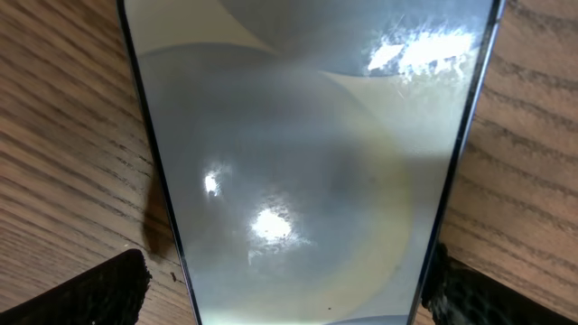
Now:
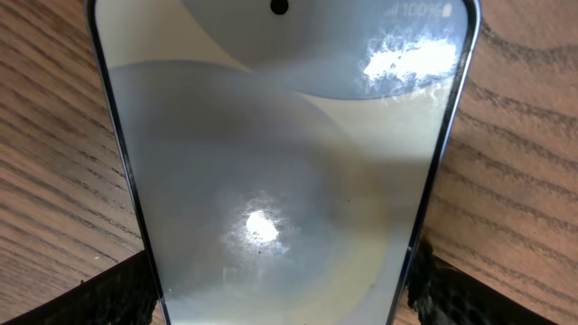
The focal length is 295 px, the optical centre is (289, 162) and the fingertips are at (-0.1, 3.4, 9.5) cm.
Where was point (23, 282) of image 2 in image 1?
[57, 270]
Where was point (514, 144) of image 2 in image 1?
[542, 120]
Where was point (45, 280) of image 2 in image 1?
[77, 267]
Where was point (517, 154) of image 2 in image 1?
[545, 130]
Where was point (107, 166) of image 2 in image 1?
[136, 154]
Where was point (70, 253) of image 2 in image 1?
[101, 241]
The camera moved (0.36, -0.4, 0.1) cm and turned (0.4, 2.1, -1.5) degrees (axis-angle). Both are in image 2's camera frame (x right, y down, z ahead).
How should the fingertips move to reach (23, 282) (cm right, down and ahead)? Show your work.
Match in image 1: (57, 270)
Lens distortion: small
Corrected for the turn = (57, 270) rotated by (-0.4, -2.1, 1.5) degrees = (35, 269)
Disparity in y = 269 − 282 = -13 px
Pixels from centre = 269 − 162 = 107 px
Depth = (focal length × move down − pixels from centre × move ahead) ÷ disparity = (295 × (-0.4) − 107 × 0.1) ÷ (-13) = (-118 − 10.7) ÷ (-13) = -128.7 ÷ (-13) = 9.9 cm
Right of the camera ≈ -9.1 cm
Down from the camera ≈ 4.1 cm
Offset = (right, down, depth) − fingertips = (-9.1, 4.1, 9.9) − (-0.1, 3.4, 9.5) = (-9.0, 0.7, 0.4) cm
Between the fingers? no
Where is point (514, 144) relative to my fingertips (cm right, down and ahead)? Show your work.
Match in image 1: (542, 120)
Lens distortion: small, but the point shifts too little to triangulate reliably
Depth by eye ≈ 7.6 cm
Right of the camera = (x − centre x) × depth ÷ focal length = (514 − 289) × 7.6 ÷ 295 = 5.8 cm
Down from the camera = (y − centre y) × depth ÷ focal length = (144 − 162) × 7.6 ÷ 295 = -0.5 cm
Offset = (right, down, depth) − fingertips = (5.8, -0.5, 7.6) − (-0.1, 3.4, 9.5) = (5.9, -3.9, -1.9) cm
Between the fingers? no
